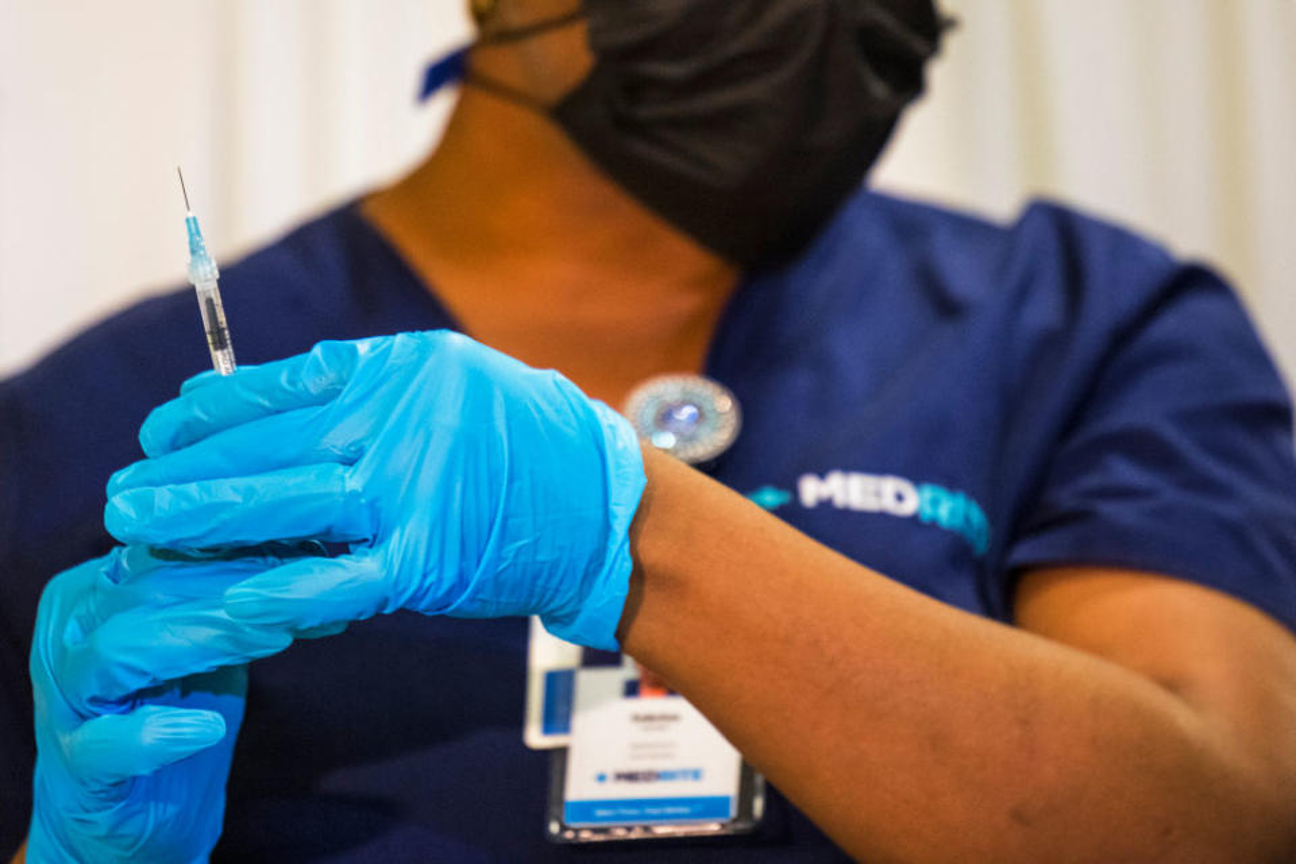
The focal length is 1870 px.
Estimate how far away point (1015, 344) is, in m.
0.755
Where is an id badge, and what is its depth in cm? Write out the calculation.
Position in the image: (631, 753)
Edges: (528, 681), (747, 832)
Span in pixels = √((747 − 528)² + (832 − 681)²) = 266 px
Real span ≈ 9.2 cm
Distance from the camera = focal length × real span ÷ span in pixels = 1870 × 9.2 ÷ 266 = 64.7 cm
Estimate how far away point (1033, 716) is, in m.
0.585
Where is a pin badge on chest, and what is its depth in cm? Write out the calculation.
Position in the image: (685, 416)
Edges: (625, 402), (740, 428)
Span in pixels = √((740 − 625)² + (428 − 402)²) = 118 px
Real span ≈ 4.4 cm
Distance from the camera = focal length × real span ÷ span in pixels = 1870 × 4.4 ÷ 118 = 69.7 cm
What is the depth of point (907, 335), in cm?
76.3
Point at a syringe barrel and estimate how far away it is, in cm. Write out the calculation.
Position in the image: (215, 326)
Edges: (205, 280), (227, 374)
Span in pixels = √((227 − 205)² + (374 − 280)²) = 97 px
Real span ≈ 2.9 cm
Distance from the camera = focal length × real span ÷ span in pixels = 1870 × 2.9 ÷ 97 = 55.9 cm
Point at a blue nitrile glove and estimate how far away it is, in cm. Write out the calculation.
Position in the image: (397, 485)
Edges: (118, 473), (632, 509)
Span in pixels = √((632 − 118)² + (509 − 473)²) = 515 px
Real span ≈ 15.0 cm
Distance from the camera = focal length × real span ÷ span in pixels = 1870 × 15.0 ÷ 515 = 54.5 cm
